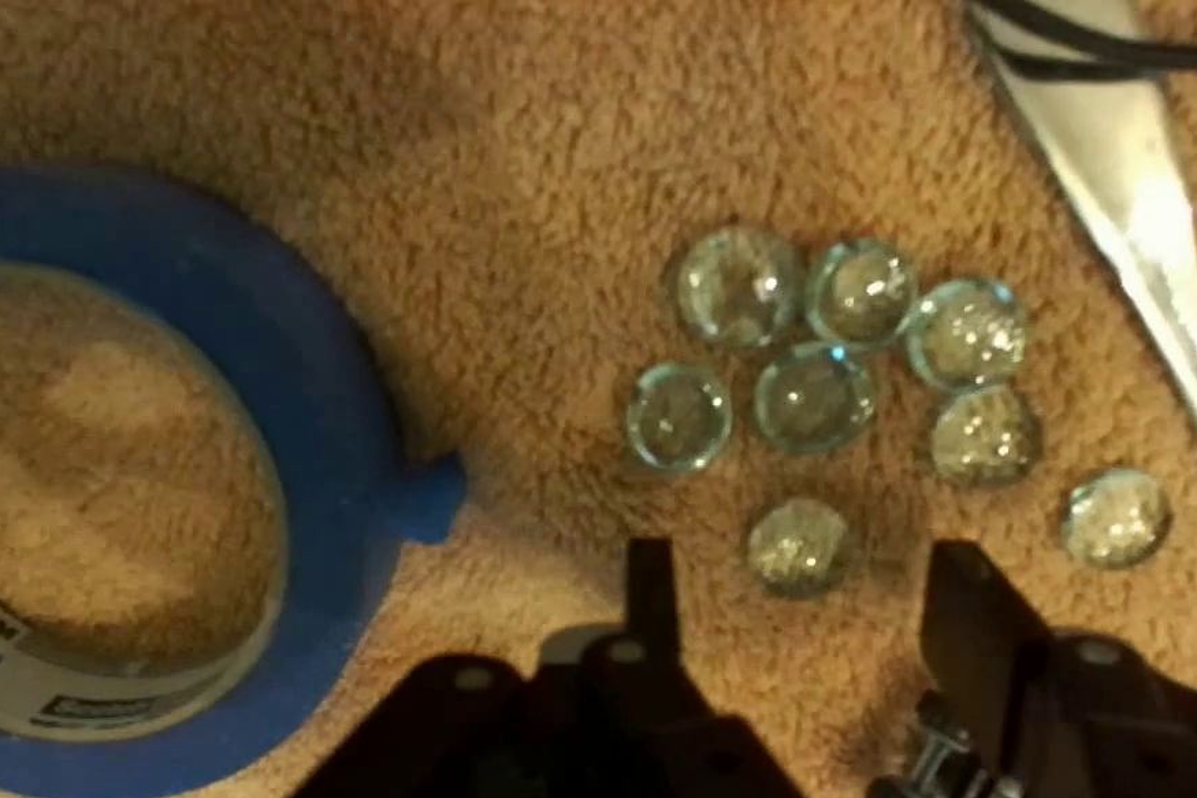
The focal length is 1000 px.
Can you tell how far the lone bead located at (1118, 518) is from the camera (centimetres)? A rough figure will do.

Depth: 18 cm.

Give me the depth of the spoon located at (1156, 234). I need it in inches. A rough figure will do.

The depth is 6 in.

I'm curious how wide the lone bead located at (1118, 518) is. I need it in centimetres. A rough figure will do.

Maybe 2 cm.

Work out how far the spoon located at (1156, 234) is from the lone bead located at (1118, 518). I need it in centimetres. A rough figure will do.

Close to 5 cm.

